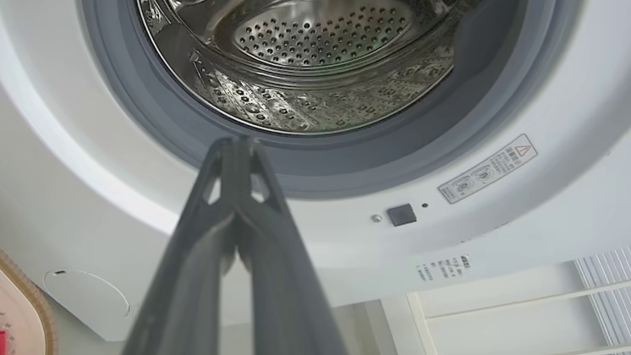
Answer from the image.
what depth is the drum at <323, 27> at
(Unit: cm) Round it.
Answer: 69 centimetres
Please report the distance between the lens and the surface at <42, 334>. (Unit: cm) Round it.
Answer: 39 centimetres
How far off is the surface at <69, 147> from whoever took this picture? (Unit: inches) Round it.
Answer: 14 inches
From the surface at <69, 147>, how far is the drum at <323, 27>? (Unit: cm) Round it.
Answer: 46 centimetres
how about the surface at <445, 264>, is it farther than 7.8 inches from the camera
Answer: yes
